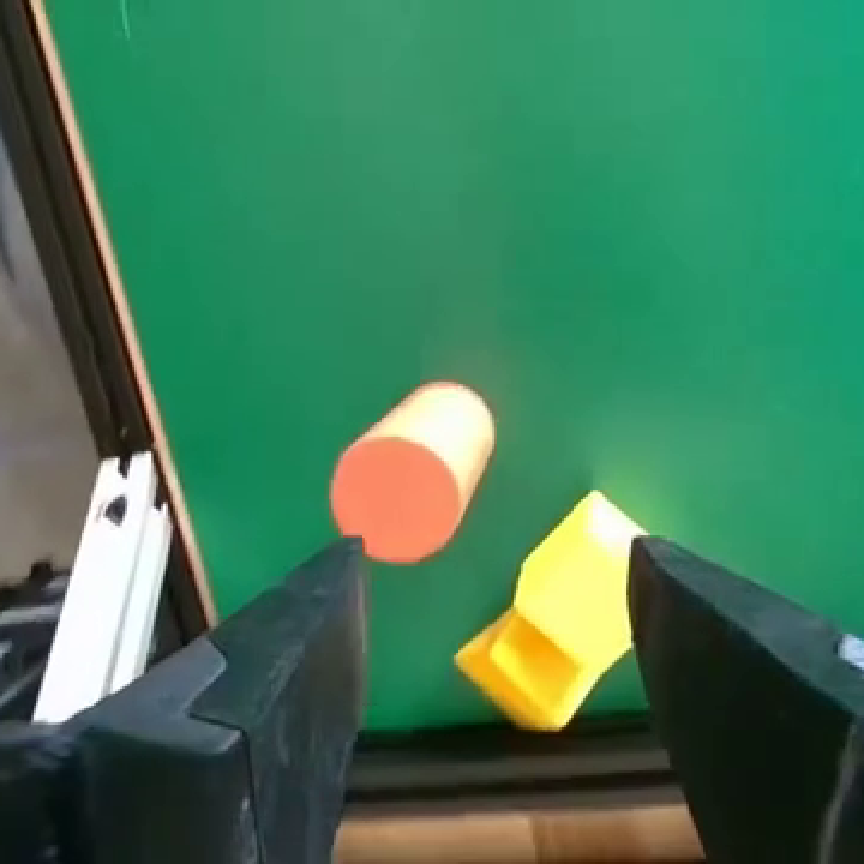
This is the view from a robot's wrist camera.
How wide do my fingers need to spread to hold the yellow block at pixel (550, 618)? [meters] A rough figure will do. 0.04
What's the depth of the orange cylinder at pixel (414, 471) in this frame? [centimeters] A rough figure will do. 17
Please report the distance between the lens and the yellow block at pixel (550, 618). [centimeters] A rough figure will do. 20
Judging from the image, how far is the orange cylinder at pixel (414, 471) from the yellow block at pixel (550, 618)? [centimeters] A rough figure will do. 6
